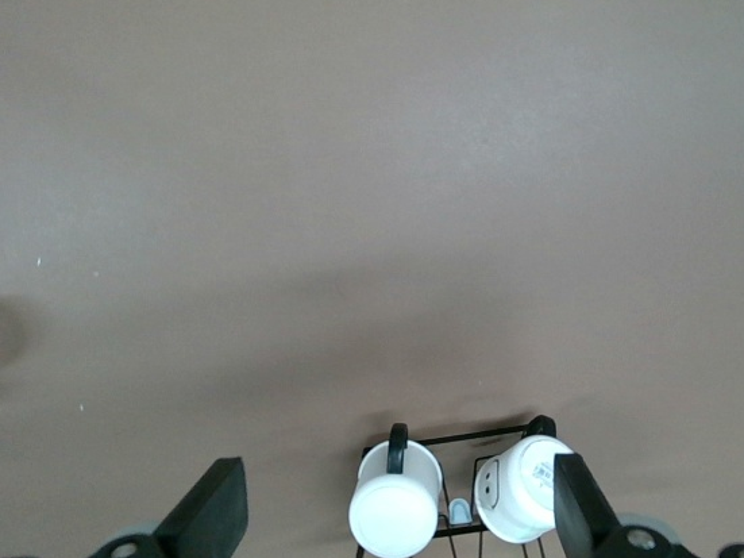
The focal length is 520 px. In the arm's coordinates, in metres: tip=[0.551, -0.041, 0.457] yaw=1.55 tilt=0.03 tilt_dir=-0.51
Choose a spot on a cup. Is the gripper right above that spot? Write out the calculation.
Cup: at (394, 501)
Where the gripper would land: (428, 268)
Error right in the picture ≈ -0.033 m
Error up in the picture ≈ -0.201 m
Picture right, in the arm's axes = (cos(yaw), sin(yaw)) = (cos(1.55), sin(1.55)) = (0.021, 1.000)
Picture up, in the arm's axes = (-sin(yaw), cos(yaw)) = (-1.000, 0.021)
Move = error right * picture right + error up * picture up = -0.033 * (0.021, 1.000) + (-0.201) * (-1.000, 0.021) = (0.200, -0.037) m
New position = tip + move = (0.551, -0.041) + (0.200, -0.037) = (0.751, -0.078) m
Distance to move = sqrt(0.200^2 + (-0.037)^2) = 0.203 m
Lined up (within 0.02 m)? 0.203 >= 0.02, so no
